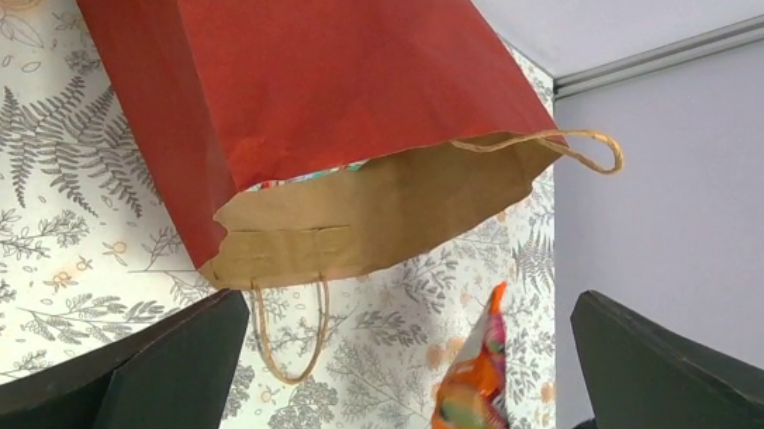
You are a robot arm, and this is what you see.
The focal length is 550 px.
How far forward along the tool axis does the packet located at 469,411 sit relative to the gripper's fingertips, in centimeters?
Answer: The packet located at 469,411: 8.9 centimeters.
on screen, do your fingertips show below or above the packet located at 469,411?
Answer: The fingertips appear above the packet located at 469,411 in the image.
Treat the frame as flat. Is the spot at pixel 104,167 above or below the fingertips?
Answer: The spot at pixel 104,167 appears above the fingertips in the frame.
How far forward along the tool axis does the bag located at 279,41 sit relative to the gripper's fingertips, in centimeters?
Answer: The bag located at 279,41: 19.0 centimeters.
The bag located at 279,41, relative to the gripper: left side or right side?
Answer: Left for the bag located at 279,41.
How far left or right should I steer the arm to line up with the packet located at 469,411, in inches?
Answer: Around 1.7 inches right.
